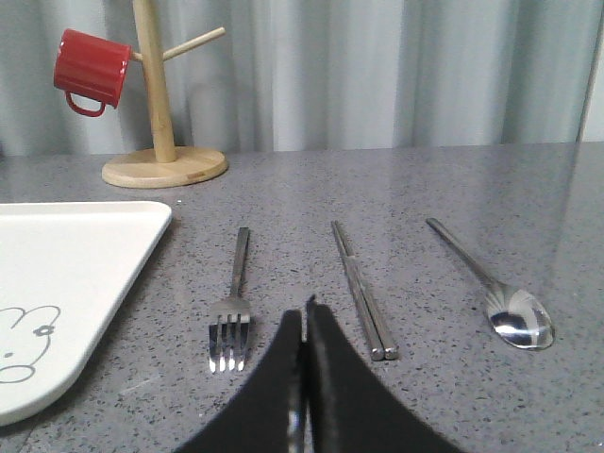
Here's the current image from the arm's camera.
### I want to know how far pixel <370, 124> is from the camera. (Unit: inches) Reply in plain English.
The depth is 26.3 inches.

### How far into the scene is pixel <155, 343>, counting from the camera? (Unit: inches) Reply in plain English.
It's roughly 10.6 inches from the lens.

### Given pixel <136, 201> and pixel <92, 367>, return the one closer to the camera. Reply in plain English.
It looks like pixel <92, 367> is nearer.

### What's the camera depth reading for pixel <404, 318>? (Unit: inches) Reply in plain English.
Estimated at 11.4 inches.

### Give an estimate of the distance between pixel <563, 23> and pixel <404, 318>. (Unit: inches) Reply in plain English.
Close to 21.5 inches.

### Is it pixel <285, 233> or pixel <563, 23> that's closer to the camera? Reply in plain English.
Pixel <285, 233> is in front.

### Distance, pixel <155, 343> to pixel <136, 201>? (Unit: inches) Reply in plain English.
Looks like 10.0 inches.

